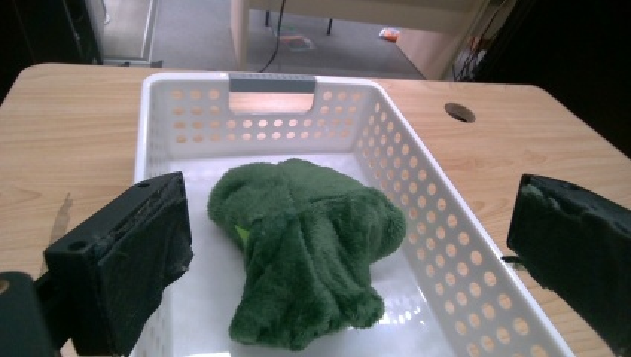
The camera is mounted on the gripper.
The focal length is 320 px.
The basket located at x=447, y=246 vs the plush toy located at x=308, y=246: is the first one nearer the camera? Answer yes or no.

no

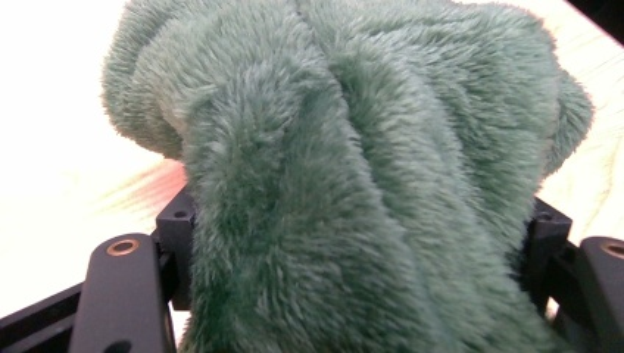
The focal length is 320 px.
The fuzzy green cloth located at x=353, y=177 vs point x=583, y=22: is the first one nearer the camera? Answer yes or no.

yes

